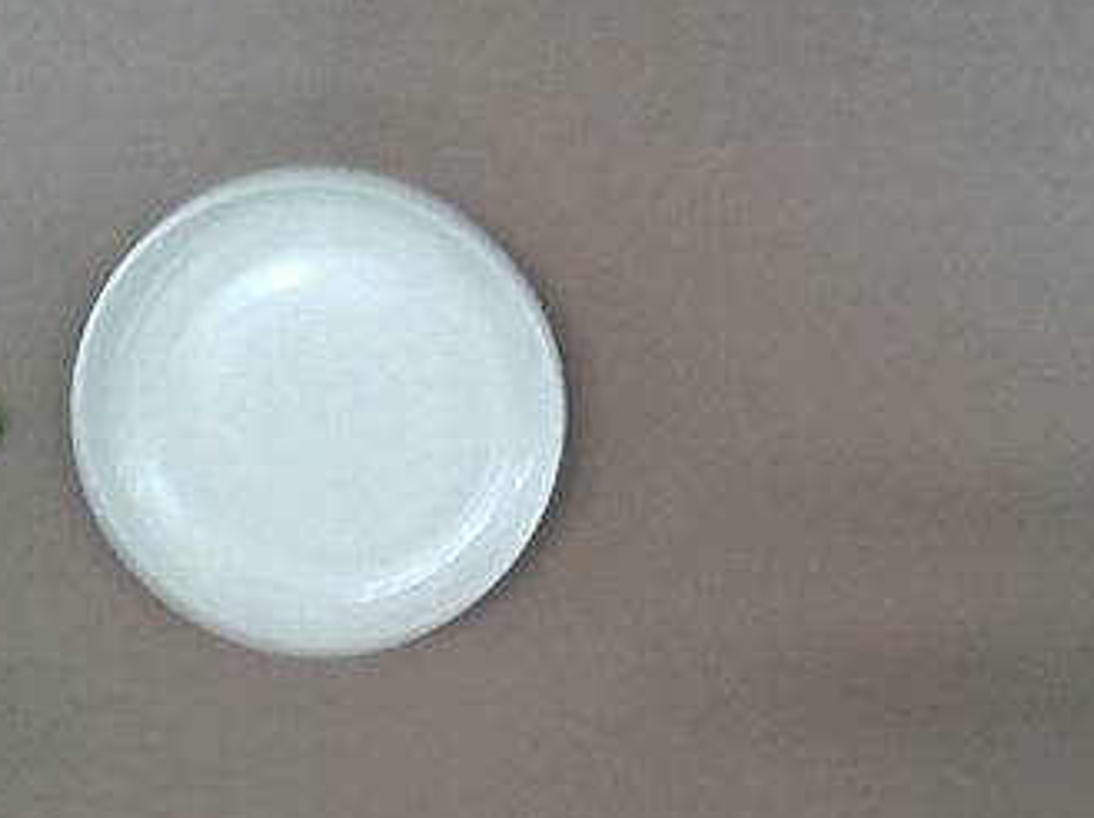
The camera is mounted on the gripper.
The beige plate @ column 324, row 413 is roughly 20.1 cm across.
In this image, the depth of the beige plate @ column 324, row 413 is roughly 54.7 cm.
